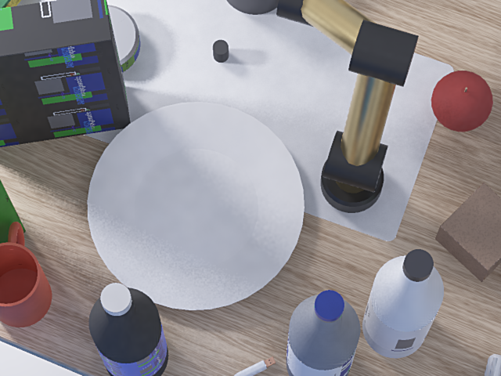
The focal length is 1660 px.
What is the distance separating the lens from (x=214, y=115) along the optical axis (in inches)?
79.29

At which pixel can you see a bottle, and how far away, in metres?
(322,336), 1.716 metres

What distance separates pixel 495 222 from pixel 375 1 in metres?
0.335

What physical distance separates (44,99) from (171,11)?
0.843 ft

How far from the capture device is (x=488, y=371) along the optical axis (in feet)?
6.307

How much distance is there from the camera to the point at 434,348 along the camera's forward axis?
6.388 ft

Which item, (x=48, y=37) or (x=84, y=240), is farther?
(x=84, y=240)

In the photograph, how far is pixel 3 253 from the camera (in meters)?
1.898

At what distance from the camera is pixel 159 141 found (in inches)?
79.19

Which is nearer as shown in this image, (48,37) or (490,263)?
(48,37)

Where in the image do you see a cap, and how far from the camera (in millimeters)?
(221,51), 2026 millimeters

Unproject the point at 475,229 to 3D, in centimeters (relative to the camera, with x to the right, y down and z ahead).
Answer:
(26.2, 4.8, 192.8)

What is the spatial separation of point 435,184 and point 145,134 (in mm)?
356

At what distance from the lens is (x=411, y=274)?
5.457ft

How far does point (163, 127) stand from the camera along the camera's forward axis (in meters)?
2.012

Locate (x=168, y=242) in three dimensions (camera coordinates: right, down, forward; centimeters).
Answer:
(-9.8, 6.5, 198.1)

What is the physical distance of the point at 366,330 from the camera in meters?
1.915

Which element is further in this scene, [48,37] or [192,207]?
[192,207]

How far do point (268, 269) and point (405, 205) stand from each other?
186mm
